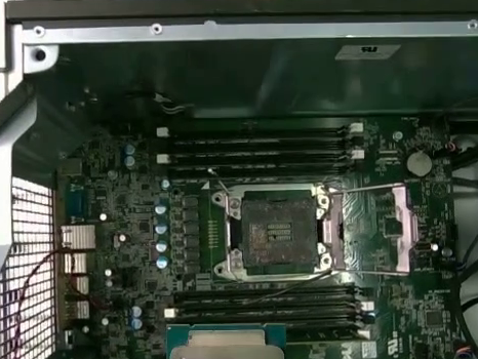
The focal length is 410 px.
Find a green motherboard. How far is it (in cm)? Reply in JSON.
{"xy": [177, 257], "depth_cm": 31.8}
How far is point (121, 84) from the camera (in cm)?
23.7
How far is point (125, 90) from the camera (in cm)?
25.1
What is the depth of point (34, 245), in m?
0.244
